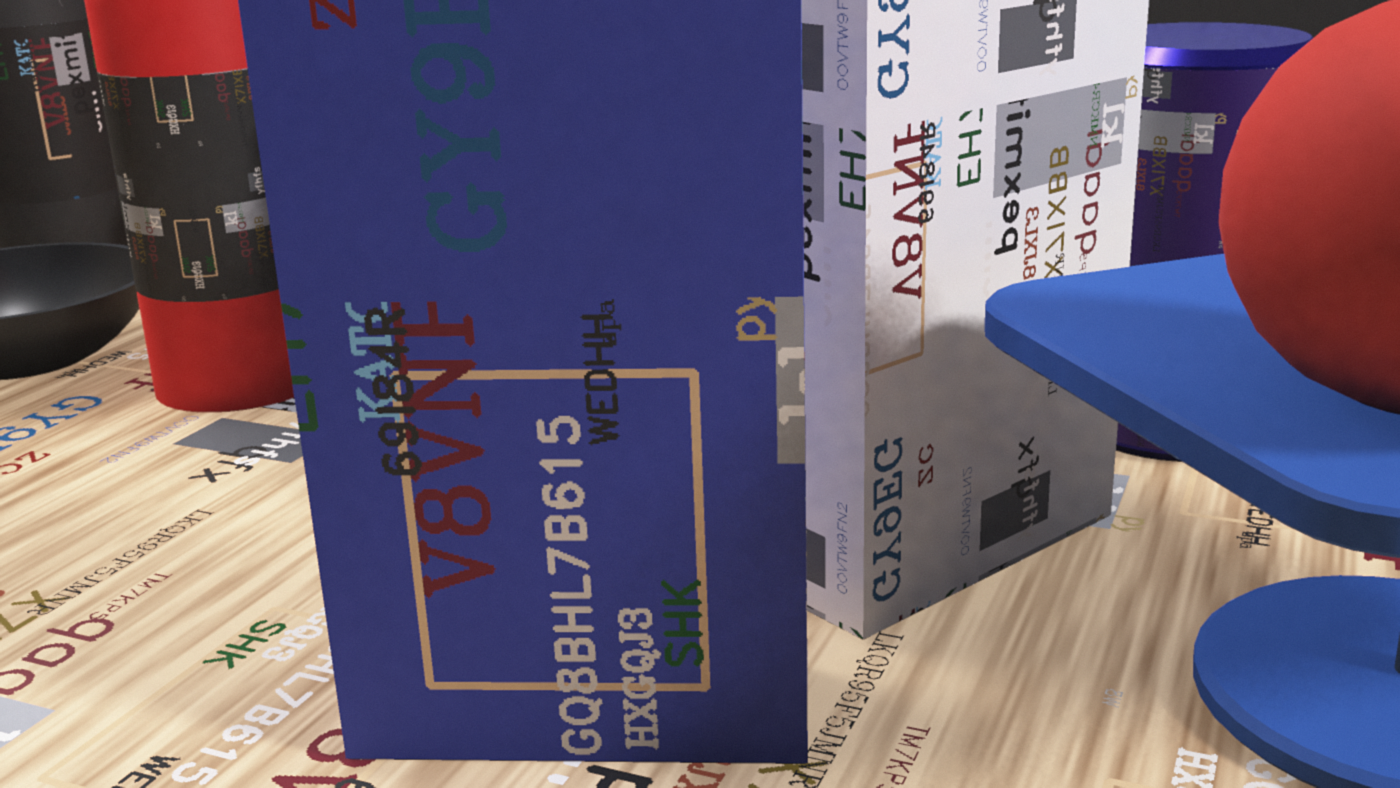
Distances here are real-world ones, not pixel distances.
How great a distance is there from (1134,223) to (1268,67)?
0.179 feet

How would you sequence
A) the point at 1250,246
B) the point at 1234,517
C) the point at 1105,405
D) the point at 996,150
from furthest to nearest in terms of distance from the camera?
the point at 1234,517 > the point at 996,150 > the point at 1105,405 > the point at 1250,246

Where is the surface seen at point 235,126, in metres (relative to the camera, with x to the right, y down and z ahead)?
(-0.152, -0.087, 0.480)

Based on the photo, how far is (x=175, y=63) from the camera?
0.47 m

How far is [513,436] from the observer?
0.28 m

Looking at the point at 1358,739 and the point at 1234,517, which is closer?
the point at 1358,739

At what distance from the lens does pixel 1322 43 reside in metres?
0.23

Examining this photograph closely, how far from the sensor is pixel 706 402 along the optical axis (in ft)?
0.91

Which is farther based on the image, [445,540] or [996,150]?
[996,150]

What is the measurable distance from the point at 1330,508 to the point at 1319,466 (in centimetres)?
1.2

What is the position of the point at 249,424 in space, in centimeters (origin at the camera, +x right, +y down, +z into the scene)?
(-15.2, 1.0, 49.7)

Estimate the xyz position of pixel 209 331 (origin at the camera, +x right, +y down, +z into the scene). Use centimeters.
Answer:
(-16.6, -2.1, 49.8)

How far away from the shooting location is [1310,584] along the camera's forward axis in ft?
1.16

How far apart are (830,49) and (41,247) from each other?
42.1 centimetres

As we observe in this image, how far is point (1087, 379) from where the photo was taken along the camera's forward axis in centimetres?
27.7

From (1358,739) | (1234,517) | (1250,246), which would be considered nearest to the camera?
(1250,246)

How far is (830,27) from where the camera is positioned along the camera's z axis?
0.31 m

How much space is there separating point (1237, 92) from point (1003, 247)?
10.2cm

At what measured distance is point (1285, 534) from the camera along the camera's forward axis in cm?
39.6

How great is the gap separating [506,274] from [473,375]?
0.02 meters

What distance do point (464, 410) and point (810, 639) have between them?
0.12 meters

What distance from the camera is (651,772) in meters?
0.31
